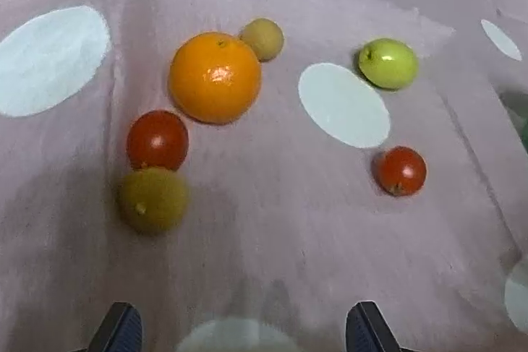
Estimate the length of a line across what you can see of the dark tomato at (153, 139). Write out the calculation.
Actual span ≈ 2.7 cm
Opposite edges: (127, 139), (188, 140)
Apparent span = √((188 − 127)² + (140 − 139)²) = 61 px
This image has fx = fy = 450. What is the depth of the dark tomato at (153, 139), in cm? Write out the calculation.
Depth = focal length × actual span / apparent span = 450 × 2.7 / 61 = 19.9 cm
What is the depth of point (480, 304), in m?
0.227
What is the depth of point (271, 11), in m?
0.285
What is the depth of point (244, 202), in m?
0.211
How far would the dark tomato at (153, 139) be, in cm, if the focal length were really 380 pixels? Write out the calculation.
Depth = focal length × actual span / apparent span = 380 × 2.7 / 61 = 16.8 cm
